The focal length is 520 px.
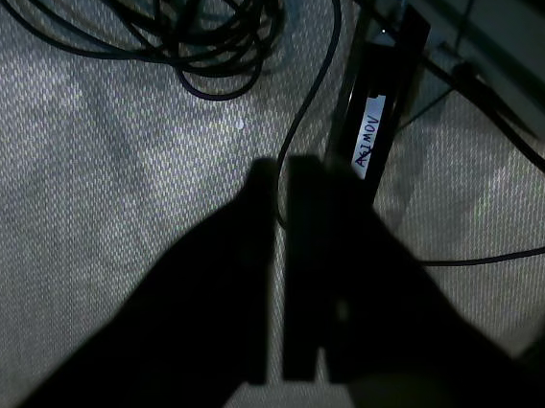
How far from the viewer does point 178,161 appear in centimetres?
71.5

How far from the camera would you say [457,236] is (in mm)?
779

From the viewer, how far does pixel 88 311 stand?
0.85 metres

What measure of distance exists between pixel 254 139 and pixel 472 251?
38.2 cm

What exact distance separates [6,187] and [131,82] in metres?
0.24

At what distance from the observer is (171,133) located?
27.39 inches

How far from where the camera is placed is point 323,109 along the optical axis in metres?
0.67

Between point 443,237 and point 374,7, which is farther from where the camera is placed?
point 443,237

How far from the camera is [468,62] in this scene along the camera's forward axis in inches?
12.48

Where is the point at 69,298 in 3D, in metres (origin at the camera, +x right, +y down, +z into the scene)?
(-0.321, 0.152, 0.842)

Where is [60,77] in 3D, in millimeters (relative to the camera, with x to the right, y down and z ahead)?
(-257, -154, 662)

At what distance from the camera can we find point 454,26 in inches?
13.30

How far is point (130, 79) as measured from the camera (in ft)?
2.17

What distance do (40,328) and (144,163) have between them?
0.37m

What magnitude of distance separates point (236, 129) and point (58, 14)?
24.1cm

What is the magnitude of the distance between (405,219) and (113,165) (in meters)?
0.42

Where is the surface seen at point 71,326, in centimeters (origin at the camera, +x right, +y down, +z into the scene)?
(-33.1, 20.4, 87.3)

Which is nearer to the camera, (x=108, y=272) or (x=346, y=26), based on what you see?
(x=346, y=26)

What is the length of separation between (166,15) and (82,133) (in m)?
0.20

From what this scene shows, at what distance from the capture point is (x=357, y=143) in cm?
62.9

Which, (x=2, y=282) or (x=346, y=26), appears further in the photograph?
(x=2, y=282)
